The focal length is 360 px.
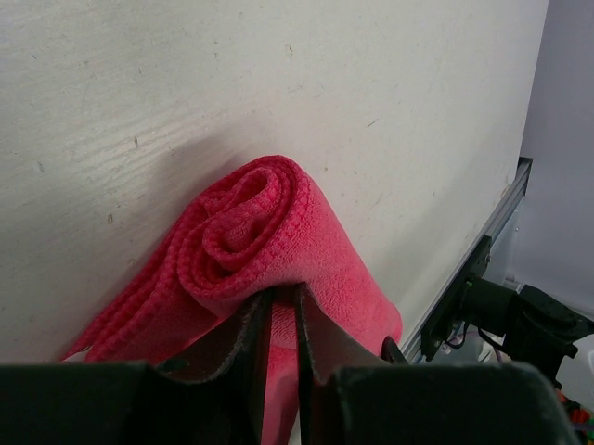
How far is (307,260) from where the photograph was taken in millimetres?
134

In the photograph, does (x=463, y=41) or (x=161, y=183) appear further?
(x=463, y=41)

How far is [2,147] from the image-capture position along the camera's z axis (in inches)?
3.69

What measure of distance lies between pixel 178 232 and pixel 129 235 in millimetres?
17

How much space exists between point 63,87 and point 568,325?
485mm

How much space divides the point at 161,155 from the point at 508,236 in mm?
674

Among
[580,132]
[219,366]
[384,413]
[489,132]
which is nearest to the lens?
[384,413]

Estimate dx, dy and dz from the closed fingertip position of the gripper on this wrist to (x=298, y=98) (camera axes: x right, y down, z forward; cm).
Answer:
(0.6, -8.4, 2.1)

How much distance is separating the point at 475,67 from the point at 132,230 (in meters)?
0.33

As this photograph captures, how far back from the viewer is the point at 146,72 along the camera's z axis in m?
0.12

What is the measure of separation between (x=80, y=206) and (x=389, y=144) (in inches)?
7.55

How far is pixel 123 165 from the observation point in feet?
0.39

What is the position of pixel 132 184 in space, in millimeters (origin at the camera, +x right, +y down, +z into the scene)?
(-58, -14, 122)

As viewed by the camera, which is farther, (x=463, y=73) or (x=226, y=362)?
(x=463, y=73)

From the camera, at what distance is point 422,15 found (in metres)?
0.23

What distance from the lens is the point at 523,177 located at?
2.034ft

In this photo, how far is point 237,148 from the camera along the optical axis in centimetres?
15.1

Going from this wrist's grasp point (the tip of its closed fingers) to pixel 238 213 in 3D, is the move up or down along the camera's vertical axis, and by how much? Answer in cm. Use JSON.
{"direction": "up", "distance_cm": 2.9}

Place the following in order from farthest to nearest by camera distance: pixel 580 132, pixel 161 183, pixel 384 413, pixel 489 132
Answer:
pixel 580 132 > pixel 489 132 > pixel 161 183 > pixel 384 413

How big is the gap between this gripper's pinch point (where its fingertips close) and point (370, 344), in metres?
0.06

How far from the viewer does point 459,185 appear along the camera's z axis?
0.39 metres

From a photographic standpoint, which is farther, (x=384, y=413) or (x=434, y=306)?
(x=434, y=306)

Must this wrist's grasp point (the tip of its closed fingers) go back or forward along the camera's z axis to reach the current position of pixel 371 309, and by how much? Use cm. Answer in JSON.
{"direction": "forward", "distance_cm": 2.7}

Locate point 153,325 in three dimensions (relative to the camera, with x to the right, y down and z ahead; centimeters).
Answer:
(-5.3, 3.6, 12.7)

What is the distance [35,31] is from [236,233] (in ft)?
0.25

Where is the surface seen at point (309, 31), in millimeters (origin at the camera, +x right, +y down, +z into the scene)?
(3, -88, 162)

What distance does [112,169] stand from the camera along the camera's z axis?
116 millimetres
